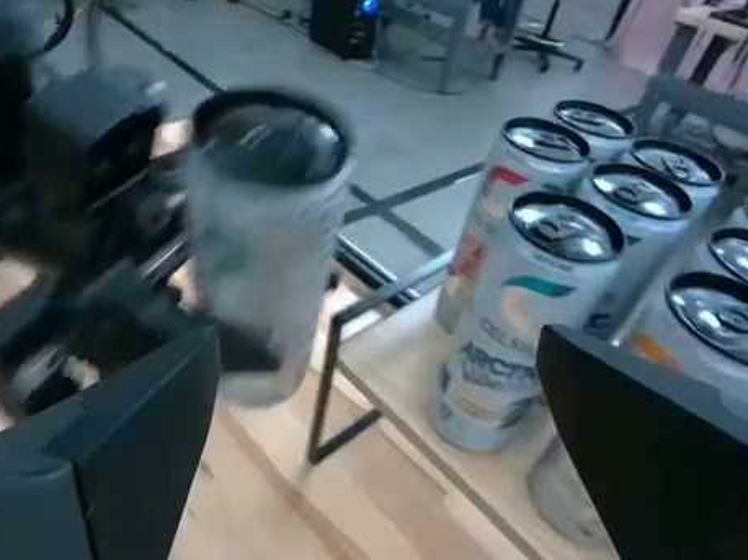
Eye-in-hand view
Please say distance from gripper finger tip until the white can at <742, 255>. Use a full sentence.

The white can at <742, 255> lies roughly 0.227 metres from the fingertips.

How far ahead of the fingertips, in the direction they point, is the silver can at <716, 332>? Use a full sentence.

Measured along the approach axis, the fingertips are short of the silver can at <716, 332> by 0.090 metres.

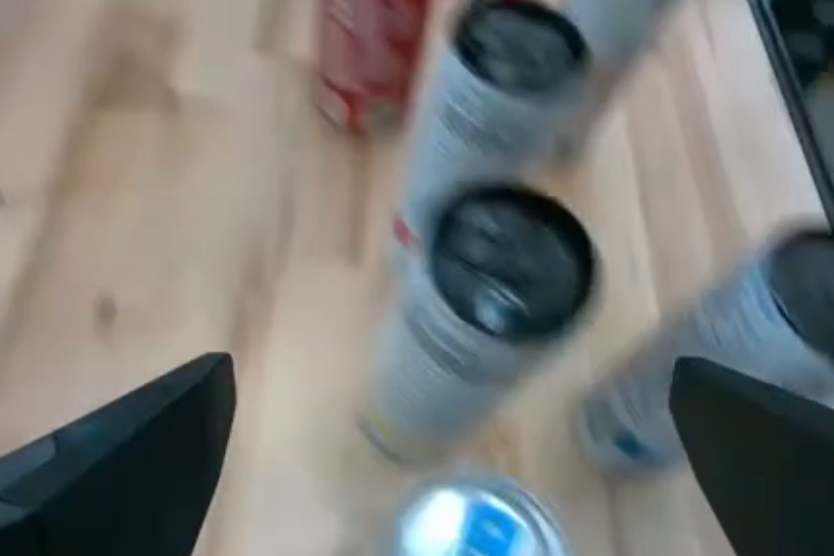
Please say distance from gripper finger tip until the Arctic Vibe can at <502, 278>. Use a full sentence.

The Arctic Vibe can at <502, 278> lies roughly 0.076 metres from the fingertips.

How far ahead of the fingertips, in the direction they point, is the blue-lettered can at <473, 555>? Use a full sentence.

Measured along the approach axis, the fingertips are short of the blue-lettered can at <473, 555> by 0.031 metres.

